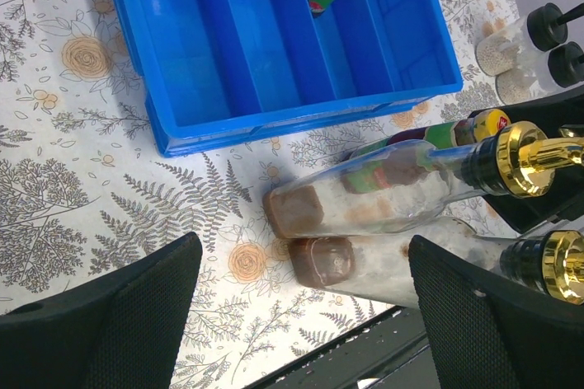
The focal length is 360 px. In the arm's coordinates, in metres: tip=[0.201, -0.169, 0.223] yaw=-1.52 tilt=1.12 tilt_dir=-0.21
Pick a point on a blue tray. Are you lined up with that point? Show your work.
Blue tray: pixel (225, 38)
Spot straight below the gripper: (201, 249)
Offset right in the image ≈ 0.003 m
Offset up in the image ≈ 0.202 m
Image right, in the arm's axes = (cos(yaw), sin(yaw)) = (cos(-1.52), sin(-1.52)) = (0.051, -0.999)
Image up, in the arm's axes = (-sin(yaw), cos(yaw)) = (0.999, 0.051)
Move = offset right × image right + offset up × image up = 0.003 × (0.051, -0.999) + 0.202 × (0.999, 0.051) = (0.202, 0.007) m
Goal = tip + move = (0.201, -0.169) + (0.202, 0.007) = (0.403, -0.162) m
Length of the move = √(0.202² + 0.007²) = 0.202 m
Lined up (within 0.02 m)? 0.202 ≥ 0.02, so no
